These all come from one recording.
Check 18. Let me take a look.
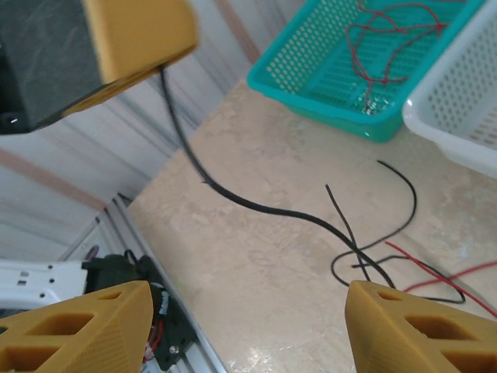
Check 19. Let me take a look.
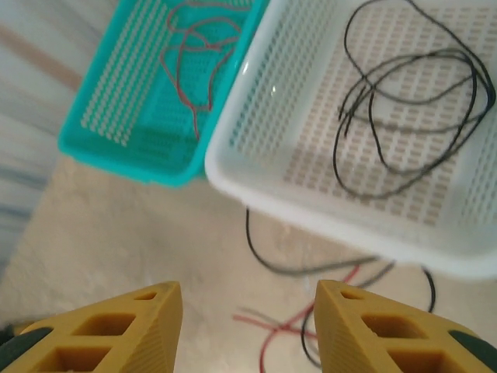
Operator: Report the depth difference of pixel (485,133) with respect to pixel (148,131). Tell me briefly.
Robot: About -8.6 inches.
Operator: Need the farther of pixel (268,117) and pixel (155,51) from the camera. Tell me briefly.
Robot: Farther: pixel (155,51)
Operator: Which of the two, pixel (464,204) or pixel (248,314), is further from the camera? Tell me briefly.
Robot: It's pixel (248,314).
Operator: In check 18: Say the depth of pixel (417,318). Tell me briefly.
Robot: That's 2.8 inches.
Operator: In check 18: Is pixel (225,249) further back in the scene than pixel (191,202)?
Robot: No.
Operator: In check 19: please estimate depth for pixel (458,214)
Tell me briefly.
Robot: Maybe 11.2 inches.
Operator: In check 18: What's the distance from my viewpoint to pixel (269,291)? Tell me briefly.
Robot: Roughly 16.9 inches from the viewpoint.
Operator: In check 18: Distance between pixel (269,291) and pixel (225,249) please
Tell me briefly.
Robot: Estimated: 4.2 inches.
